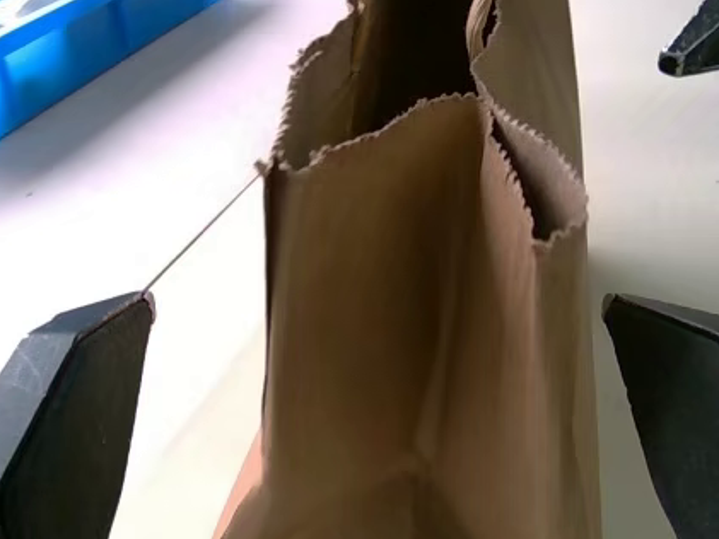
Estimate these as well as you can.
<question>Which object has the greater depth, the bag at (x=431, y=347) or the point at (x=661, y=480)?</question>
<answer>The bag at (x=431, y=347).</answer>
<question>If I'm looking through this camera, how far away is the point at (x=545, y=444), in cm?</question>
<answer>Roughly 9.8 cm.</answer>
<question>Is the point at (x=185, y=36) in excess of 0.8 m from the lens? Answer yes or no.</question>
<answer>No.</answer>
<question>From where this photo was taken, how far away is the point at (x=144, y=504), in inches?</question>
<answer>Roughly 7.7 in.</answer>
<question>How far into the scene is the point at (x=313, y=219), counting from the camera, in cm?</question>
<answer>Roughly 9.4 cm.</answer>
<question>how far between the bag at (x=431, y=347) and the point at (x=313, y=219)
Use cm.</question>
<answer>Roughly 4.2 cm.</answer>
